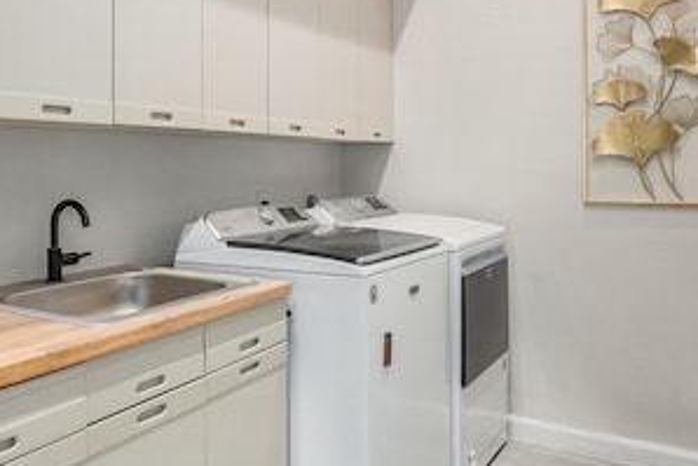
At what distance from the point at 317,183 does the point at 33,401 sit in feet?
7.63

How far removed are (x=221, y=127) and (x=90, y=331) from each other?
931 mm

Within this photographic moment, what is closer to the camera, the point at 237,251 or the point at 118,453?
the point at 118,453

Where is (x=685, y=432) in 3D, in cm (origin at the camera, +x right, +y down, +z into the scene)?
(133, 79, 312)

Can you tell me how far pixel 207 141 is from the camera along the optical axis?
2647mm

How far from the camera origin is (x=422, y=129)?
11.3ft

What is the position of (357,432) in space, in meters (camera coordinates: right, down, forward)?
(0.01, 0.55, 2.04)

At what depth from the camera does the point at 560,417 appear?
10.9 ft

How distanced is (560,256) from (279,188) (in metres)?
1.27

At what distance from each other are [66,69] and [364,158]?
2.14 meters

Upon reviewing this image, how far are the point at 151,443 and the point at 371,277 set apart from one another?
2.59 ft

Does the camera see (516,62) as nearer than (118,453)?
No

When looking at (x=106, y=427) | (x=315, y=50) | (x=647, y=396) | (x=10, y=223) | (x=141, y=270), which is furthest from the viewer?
(x=647, y=396)

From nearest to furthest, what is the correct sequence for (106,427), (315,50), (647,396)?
(106,427) → (315,50) → (647,396)

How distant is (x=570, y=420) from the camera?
3.29 metres

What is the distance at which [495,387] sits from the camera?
3.12 metres

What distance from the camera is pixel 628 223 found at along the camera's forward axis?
10.2ft

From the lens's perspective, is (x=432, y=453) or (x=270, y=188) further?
(x=270, y=188)

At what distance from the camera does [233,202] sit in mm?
2814

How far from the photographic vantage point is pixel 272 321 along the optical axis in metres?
1.99

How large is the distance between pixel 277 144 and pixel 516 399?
1.59 meters

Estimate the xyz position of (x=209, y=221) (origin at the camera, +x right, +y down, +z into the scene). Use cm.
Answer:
(-48, -4, 231)

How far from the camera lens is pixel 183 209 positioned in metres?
2.53
